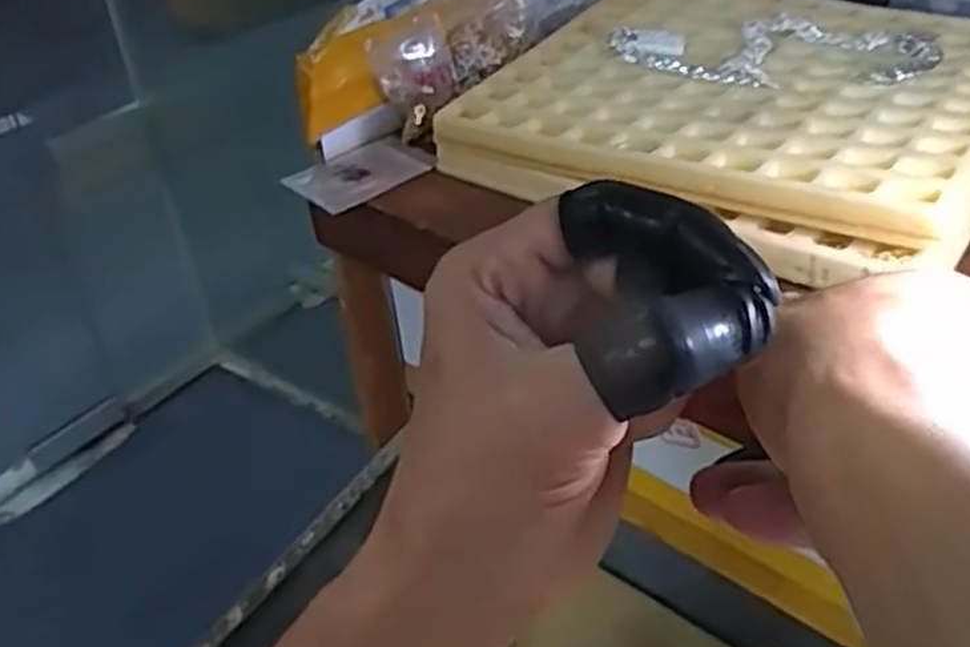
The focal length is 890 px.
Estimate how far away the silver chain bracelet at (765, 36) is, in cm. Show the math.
Opposite edges: (615, 55), (938, 44)
Real span: about 18.6 cm
Apparent span = sqrt((938 - 615)^2 + (55 - 44)^2) = 323 px
Depth = focal length * real span / apparent span = 890 * 18.6 / 323 = 51.3 cm
